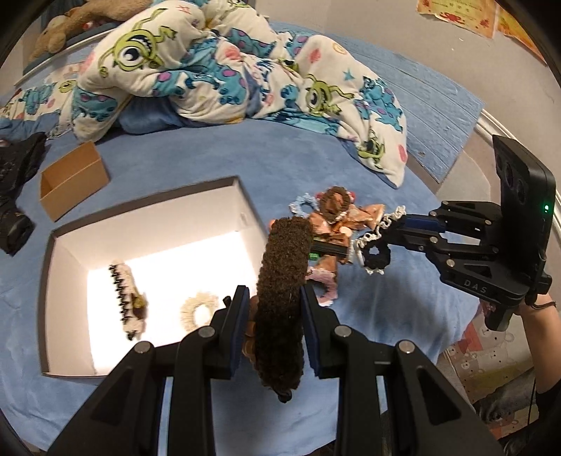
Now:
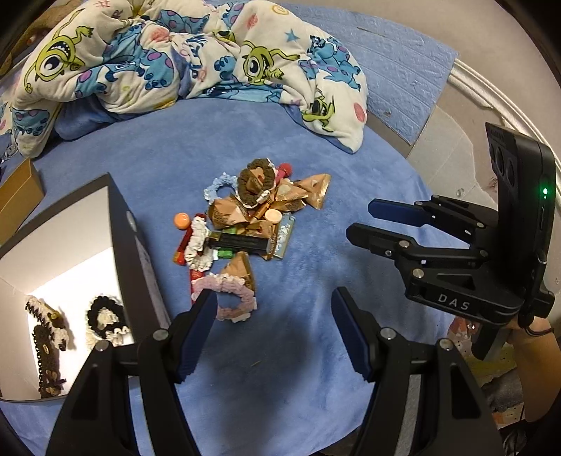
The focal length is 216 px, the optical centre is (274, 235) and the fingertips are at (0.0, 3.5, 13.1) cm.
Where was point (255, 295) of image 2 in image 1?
[337, 287]
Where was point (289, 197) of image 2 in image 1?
[358, 219]
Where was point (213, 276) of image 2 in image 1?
[313, 269]
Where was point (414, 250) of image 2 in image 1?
[441, 245]
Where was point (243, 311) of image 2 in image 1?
[328, 298]
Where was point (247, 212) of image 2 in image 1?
[329, 226]
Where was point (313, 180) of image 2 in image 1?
[373, 207]
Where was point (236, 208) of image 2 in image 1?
[323, 222]
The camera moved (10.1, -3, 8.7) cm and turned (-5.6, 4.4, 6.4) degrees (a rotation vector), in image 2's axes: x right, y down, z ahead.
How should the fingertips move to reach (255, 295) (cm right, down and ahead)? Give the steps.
Same point in image 1: (337, 287)
Lens distortion: small
Corrected for the turn = (337, 287) rotated by (5.6, -4.4, -6.4) degrees = (323, 258)
Parallax in x = 323 - 255 = 68 px
Pixels from centre = 323 - 274 = 49 px
Depth = (focal length * move right - pixels from centre * move ahead) / parallax = (216 * 10.1 - 49 * 8.7) / 68 = (2181.6 - 426.3) / 68 = 1755.3 / 68 = 25.8 cm
Right of the camera ≈ -2.4 cm
Down from the camera ≈ 7.4 cm
From the fingertips = (right, down, depth) - fingertips = (-2.4, 7.4, 25.8) - (0.0, 3.5, 13.1) = (-2.4, 3.9, 12.7) cm
Between the fingers? no
